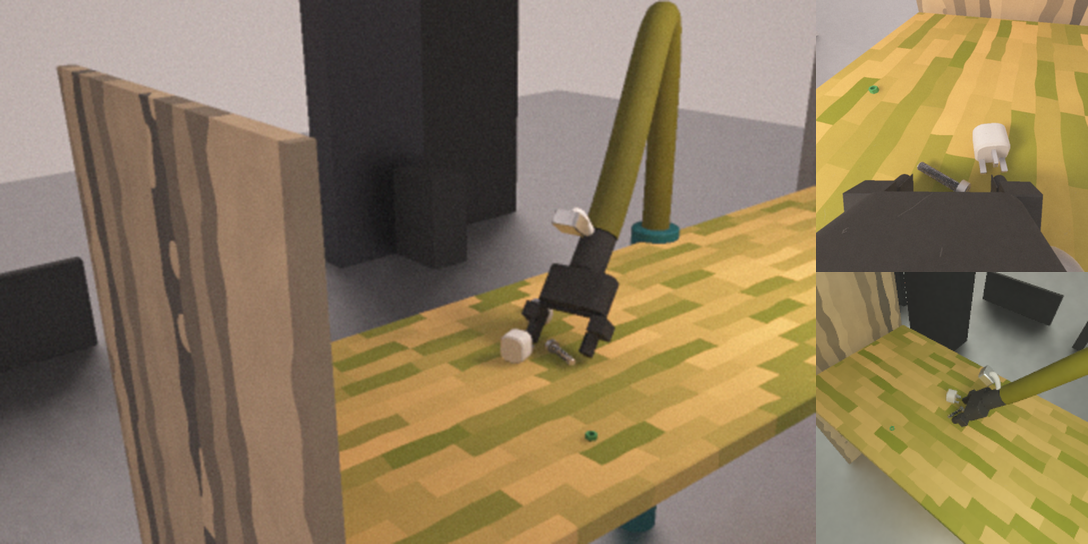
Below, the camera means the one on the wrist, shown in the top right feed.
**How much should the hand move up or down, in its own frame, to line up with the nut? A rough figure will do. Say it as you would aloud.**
Eleven centimetres up

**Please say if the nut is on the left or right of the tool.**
Left

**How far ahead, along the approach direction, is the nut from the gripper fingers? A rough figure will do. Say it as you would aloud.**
Eleven centimetres

